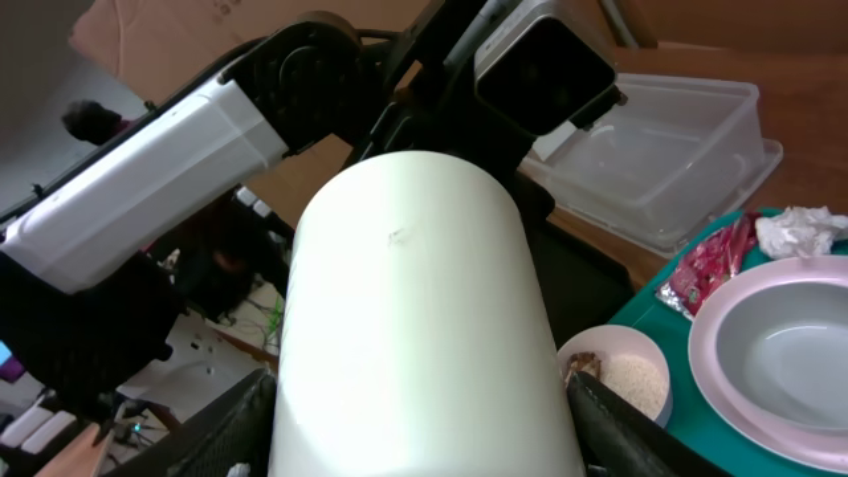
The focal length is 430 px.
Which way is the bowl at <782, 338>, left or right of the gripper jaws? Right
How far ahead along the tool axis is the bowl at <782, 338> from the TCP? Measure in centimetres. 23.4 centimetres
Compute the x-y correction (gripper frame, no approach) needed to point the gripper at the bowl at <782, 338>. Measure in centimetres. 31.7 centimetres to the right; 16.6 centimetres down
